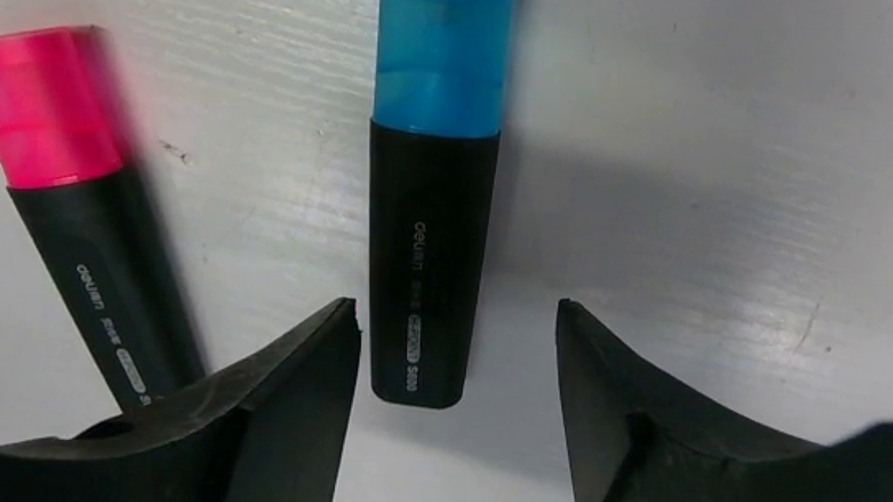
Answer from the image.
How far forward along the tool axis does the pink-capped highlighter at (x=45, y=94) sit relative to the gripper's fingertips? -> approx. 27 millimeters
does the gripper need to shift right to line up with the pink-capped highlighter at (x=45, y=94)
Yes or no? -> no
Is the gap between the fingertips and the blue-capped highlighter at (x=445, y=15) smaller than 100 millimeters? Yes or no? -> yes
